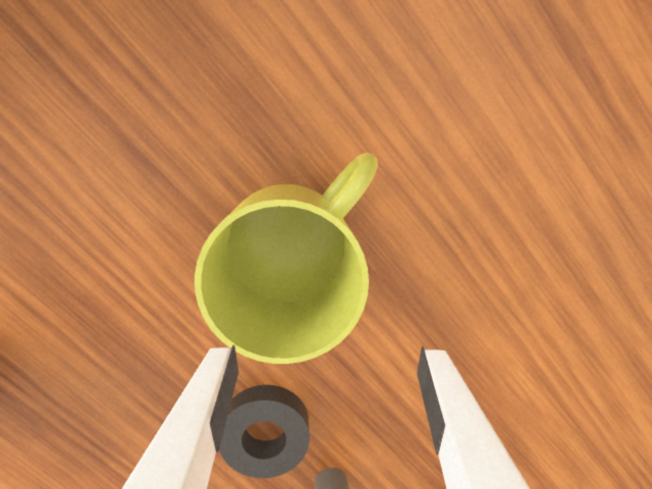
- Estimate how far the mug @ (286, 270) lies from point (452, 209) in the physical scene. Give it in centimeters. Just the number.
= 12.1
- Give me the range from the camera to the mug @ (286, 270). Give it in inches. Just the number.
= 10.7
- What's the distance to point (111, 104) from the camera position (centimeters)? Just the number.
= 24.3
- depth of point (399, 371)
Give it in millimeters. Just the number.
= 300
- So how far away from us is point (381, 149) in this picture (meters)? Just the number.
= 0.260
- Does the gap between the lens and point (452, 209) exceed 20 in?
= no
